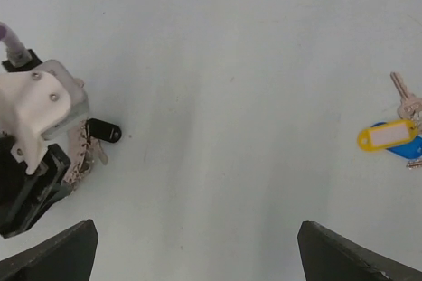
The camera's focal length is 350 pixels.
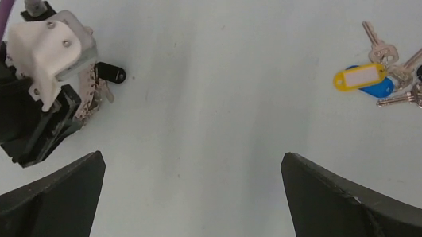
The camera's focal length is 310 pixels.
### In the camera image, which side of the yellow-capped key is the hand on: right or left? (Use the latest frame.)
left

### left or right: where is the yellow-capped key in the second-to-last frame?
right

